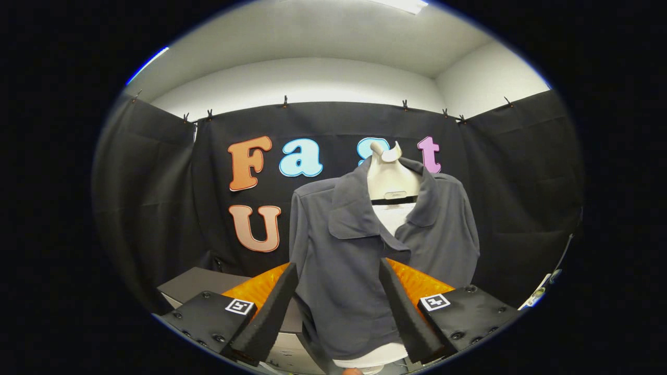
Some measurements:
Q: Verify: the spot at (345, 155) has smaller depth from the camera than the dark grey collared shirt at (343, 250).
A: No.
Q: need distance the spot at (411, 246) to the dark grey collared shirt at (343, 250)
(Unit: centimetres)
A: They're about 13.8 centimetres apart.
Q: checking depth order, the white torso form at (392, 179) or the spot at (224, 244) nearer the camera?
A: The white torso form at (392, 179) sits closer.
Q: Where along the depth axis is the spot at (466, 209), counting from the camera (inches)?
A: Roughly 12.5 inches from the viewpoint.
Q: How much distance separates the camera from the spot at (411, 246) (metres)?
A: Roughly 0.300 metres from the viewpoint.
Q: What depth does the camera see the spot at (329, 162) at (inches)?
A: About 37.6 inches.
